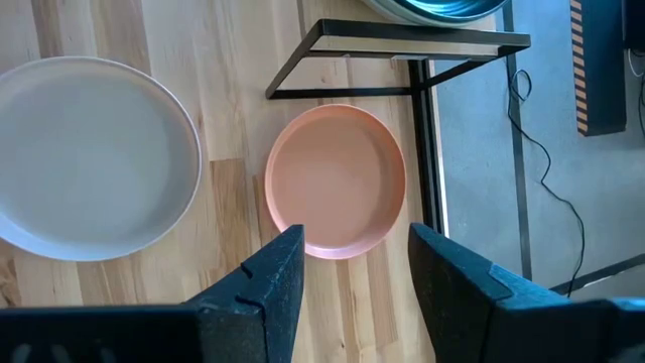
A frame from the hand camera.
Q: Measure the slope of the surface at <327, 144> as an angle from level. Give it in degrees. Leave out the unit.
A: 1
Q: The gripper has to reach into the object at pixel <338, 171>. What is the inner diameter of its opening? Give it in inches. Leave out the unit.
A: 6.9
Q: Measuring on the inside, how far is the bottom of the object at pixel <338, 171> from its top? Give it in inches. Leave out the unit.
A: 0.7
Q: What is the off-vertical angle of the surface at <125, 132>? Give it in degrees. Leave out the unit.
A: 89
